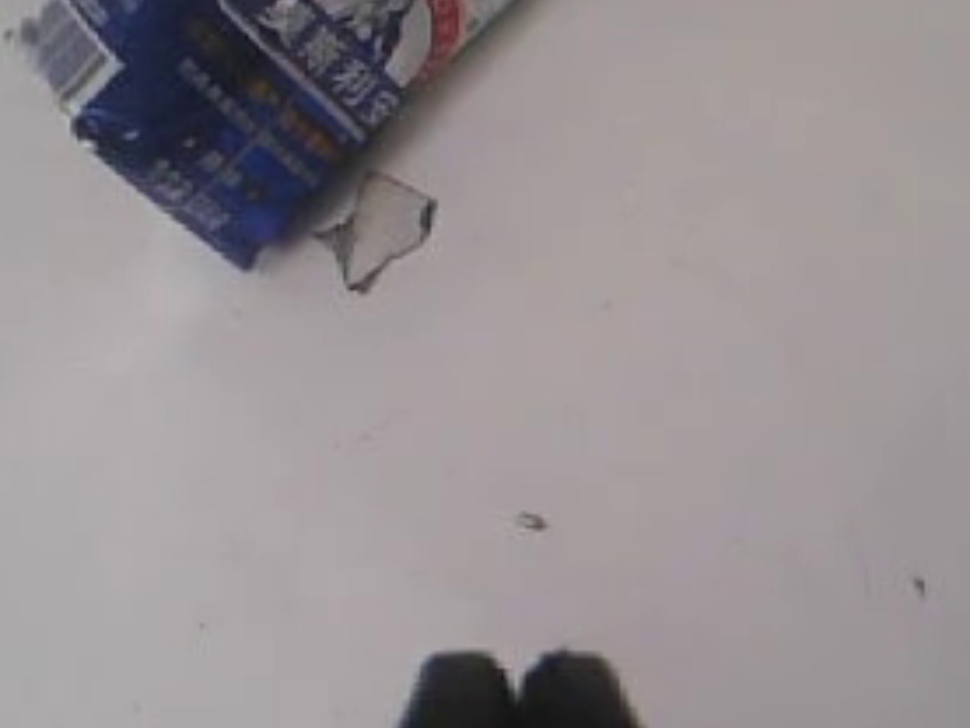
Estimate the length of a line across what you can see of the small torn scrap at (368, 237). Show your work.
Real size ≈ 2.0 cm
Endpoints: (338, 268), (417, 189)
Size in the image = √((417 - 338)² + (268 - 189)²) = 112 px
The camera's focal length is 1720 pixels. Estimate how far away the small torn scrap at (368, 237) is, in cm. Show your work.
Depth = focal length × real size / size in the image = 1720 × 2.0 / 112 = 30.7 cm
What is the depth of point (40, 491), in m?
0.317
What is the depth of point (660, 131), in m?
0.281
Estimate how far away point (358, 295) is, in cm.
29.9
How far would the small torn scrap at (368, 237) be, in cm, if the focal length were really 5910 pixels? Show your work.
Depth = focal length × real size / size in the image = 5910 × 2.0 / 112 = 105.5 cm
